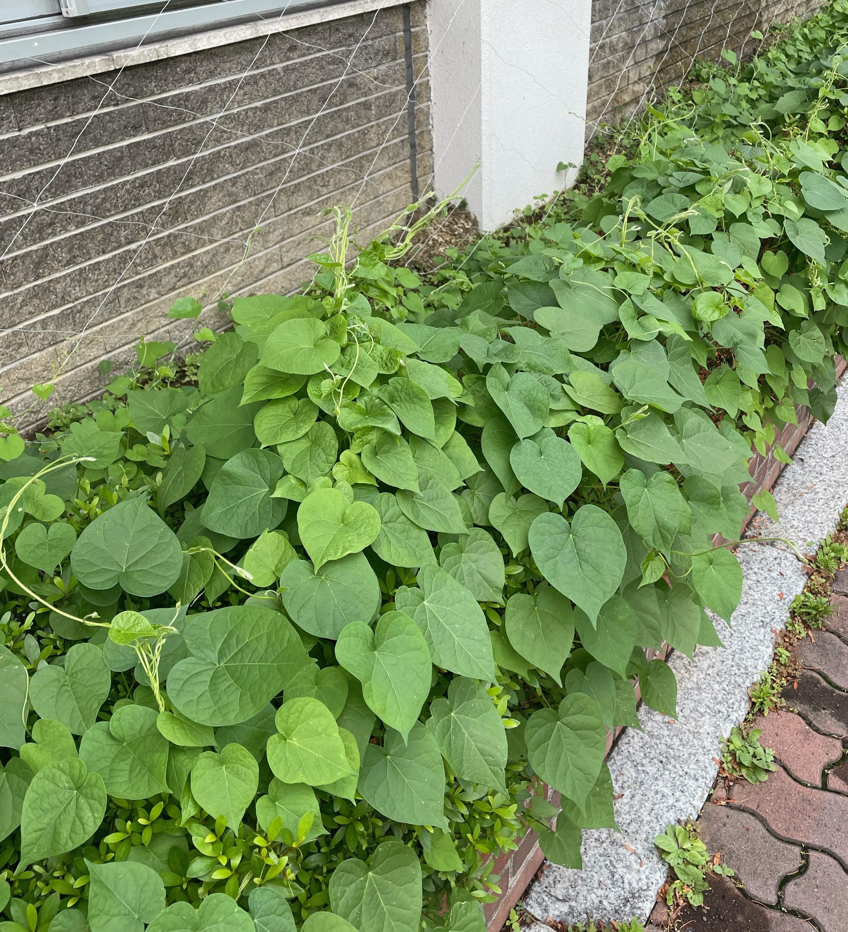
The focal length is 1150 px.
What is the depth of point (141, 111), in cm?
183.3
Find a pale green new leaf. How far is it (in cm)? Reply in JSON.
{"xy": [389, 667], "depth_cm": 106.4}
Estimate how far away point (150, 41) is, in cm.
183.0
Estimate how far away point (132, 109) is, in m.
1.818
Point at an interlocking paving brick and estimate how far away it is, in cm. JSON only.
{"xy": [748, 850], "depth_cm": 153.5}
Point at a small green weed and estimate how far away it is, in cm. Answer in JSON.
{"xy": [688, 864], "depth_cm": 151.4}
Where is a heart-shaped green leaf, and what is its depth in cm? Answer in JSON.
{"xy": [233, 665], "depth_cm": 104.1}
